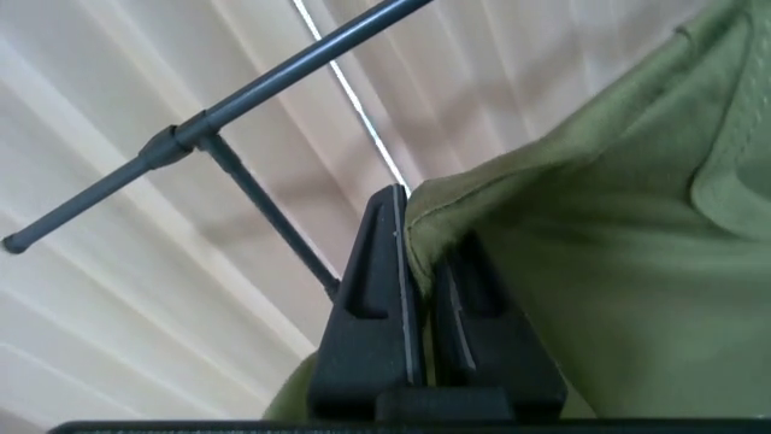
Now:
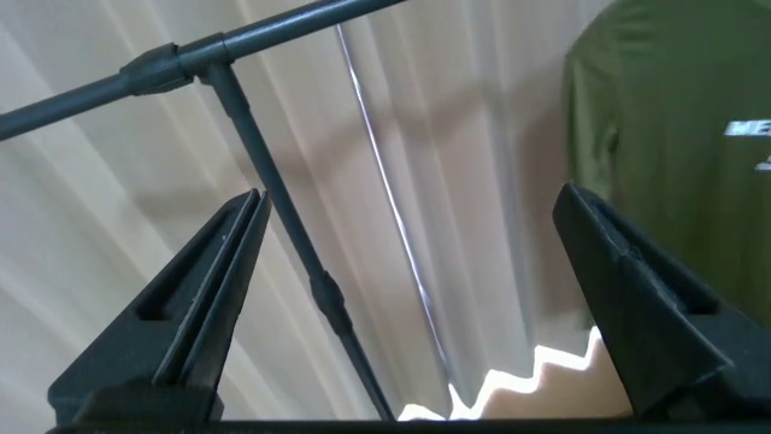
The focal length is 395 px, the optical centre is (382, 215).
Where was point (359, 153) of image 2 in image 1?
[374, 165]
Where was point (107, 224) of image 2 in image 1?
[188, 251]
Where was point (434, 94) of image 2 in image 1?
[432, 101]
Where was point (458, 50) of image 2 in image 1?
[446, 57]
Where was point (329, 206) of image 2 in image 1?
[358, 214]
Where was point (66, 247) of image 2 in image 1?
[164, 271]
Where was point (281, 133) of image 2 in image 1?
[303, 159]
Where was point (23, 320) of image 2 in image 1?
[148, 326]
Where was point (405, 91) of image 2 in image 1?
[404, 104]
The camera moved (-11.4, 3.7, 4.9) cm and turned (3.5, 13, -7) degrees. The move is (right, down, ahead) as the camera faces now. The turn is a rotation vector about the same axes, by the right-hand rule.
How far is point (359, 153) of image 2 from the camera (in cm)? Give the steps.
Match in image 1: (374, 165)
Lens distortion: small
Without the rotation = (374, 165) rotated by (-3.5, -13, 7) degrees = (288, 182)
Parallax in x = 288 - 359 = -71 px
Pixels from centre = 288 - 382 = -94 px
Depth = (focal length * move right - pixels from centre * move ahead) / parallax = (395 * (-11.4) - (-94) * 4.9) / (-71) = (-4503 - (-460.6)) / (-71) = -4042.4 / (-71) = 56.9 cm
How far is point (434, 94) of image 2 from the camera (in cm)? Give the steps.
Match in image 1: (432, 101)
Lens distortion: small
Without the rotation = (432, 101) rotated by (-3.5, -13, 7) degrees = (354, 129)
Parallax in x = 354 - 434 = -80 px
Pixels from centre = 354 - 382 = -28 px
Depth = (focal length * move right - pixels from centre * move ahead) / parallax = (395 * (-11.4) - (-28) * 4.9) / (-80) = (-4503 - (-137.2)) / (-80) = -4365.8 / (-80) = 54.6 cm
